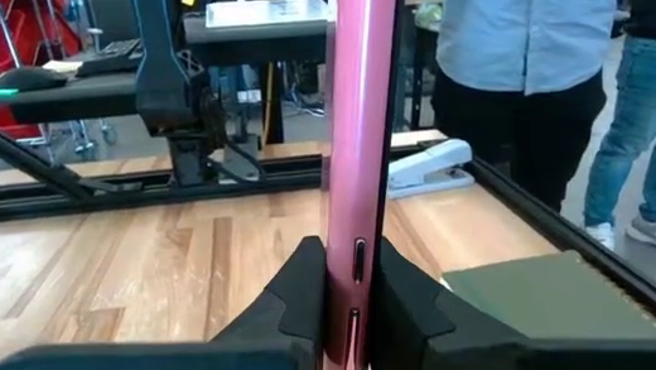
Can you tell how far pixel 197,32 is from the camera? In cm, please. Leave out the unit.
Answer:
76.8
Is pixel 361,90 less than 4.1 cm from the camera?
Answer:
No
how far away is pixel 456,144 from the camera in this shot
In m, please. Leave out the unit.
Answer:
0.528
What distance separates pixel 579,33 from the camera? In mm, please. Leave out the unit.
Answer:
743
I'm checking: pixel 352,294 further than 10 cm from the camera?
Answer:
No
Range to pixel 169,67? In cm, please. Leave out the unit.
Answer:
44.2
